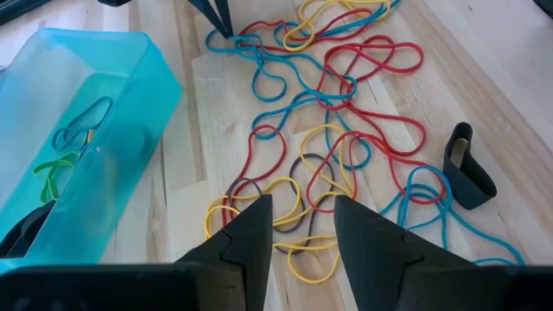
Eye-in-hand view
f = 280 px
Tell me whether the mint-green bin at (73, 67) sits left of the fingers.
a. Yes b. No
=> a
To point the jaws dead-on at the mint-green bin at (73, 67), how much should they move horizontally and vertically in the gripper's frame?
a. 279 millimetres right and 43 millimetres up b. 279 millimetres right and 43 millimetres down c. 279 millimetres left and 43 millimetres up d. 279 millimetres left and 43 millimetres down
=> c
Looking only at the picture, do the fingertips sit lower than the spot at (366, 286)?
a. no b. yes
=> a
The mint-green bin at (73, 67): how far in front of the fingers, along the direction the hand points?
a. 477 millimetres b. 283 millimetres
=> b
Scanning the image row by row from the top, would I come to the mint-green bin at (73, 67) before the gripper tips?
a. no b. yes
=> b
